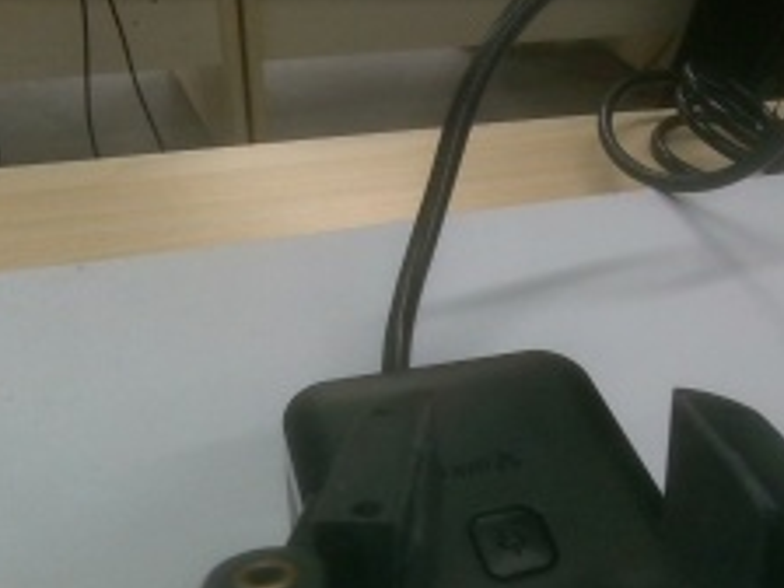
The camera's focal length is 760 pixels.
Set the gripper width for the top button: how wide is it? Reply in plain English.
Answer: That'd be about 1.2 cm.
